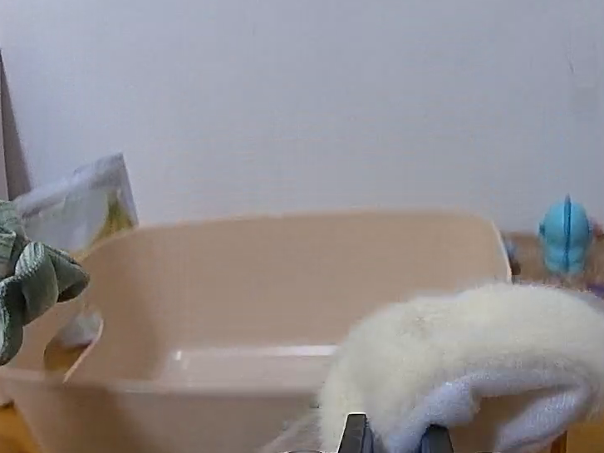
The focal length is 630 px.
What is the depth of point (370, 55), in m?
0.612
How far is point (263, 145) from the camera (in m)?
0.675
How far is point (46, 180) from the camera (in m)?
0.736
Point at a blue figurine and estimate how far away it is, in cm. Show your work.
Location: (566, 230)
Edge pixels: (540, 241), (592, 231)
Size in pixels = √((592 - 540)² + (241 - 231)²) = 53 px
Real size ≈ 5.0 cm
Depth = focal length · real size / size in pixels = 630 · 5.0 / 53 = 59.4 cm
